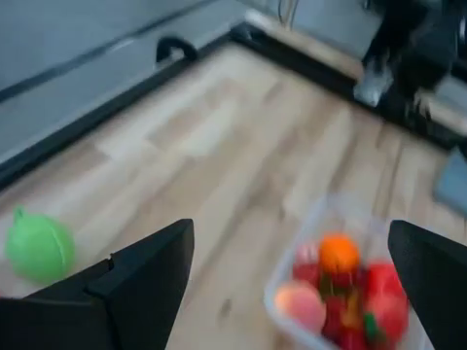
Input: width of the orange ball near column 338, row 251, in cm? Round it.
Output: 5
